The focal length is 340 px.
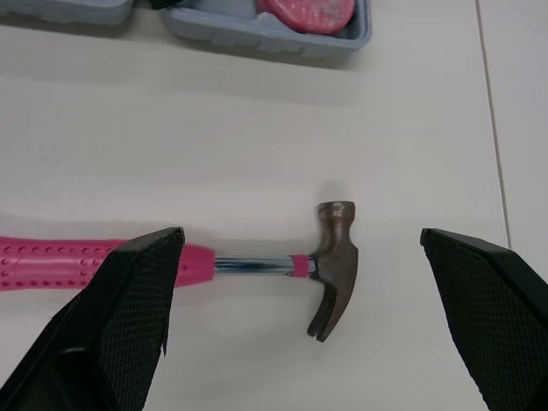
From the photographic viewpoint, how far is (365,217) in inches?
7.73

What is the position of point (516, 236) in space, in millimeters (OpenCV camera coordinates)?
(171, 22, 238)

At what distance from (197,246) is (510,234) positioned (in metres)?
0.215

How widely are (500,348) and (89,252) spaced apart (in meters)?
0.142

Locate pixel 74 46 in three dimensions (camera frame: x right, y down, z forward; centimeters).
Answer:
(-9.0, -7.2, 15.5)

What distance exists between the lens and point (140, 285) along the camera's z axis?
0.070 m

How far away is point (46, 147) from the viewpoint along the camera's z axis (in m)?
0.151

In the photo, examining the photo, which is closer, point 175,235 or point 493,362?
point 493,362

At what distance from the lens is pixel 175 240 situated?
3.82 inches

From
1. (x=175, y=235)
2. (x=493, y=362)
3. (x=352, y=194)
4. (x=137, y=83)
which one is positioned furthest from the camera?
(x=352, y=194)

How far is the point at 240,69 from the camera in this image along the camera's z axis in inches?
7.15

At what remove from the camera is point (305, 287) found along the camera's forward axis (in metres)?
0.180

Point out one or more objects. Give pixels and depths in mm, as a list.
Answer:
- tool case (266, 40): 180 mm

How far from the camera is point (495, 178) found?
0.239 meters

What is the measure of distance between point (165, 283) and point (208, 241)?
0.264 feet

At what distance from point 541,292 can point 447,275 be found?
0.085ft

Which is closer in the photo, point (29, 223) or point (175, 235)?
point (175, 235)

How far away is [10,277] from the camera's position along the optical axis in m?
0.135
